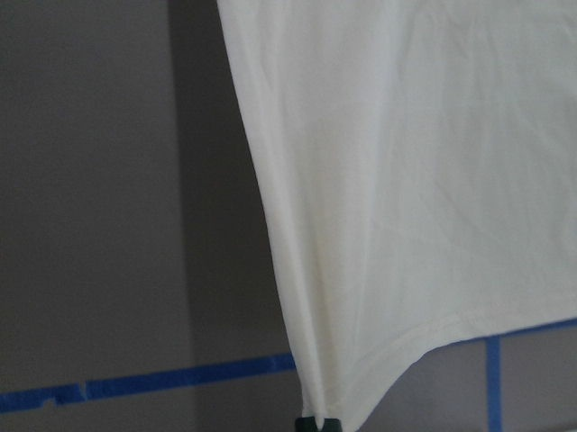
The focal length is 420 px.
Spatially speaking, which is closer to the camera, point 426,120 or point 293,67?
point 293,67

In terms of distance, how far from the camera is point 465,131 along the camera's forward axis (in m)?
0.27

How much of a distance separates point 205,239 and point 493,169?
0.638ft

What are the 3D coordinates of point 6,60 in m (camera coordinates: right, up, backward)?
(-0.146, 0.082, -0.215)

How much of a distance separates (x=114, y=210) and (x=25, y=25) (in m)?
0.10

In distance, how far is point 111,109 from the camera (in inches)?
8.99

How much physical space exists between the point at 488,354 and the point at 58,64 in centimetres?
32.2

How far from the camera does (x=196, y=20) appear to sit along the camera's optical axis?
0.775 feet

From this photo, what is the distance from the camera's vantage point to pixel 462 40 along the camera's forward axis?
0.27 metres

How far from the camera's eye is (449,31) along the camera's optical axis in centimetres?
27.0

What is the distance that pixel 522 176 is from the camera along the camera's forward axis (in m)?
0.29

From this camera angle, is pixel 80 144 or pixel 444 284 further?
pixel 444 284

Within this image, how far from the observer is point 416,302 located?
25.8 centimetres

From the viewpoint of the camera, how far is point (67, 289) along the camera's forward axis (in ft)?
0.75

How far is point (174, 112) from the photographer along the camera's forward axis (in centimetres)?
23.6

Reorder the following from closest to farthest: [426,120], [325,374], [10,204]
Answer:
[325,374] < [10,204] < [426,120]

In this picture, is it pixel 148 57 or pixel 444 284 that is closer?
pixel 148 57

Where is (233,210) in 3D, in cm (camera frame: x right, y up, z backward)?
(-3.3, 0.5, -24.6)

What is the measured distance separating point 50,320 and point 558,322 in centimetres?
33.3

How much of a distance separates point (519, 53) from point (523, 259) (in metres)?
0.14

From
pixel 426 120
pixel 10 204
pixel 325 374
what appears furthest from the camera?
pixel 426 120

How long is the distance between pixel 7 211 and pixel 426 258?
0.24 metres

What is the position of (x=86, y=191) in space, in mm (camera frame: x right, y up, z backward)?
(-110, 15, -227)
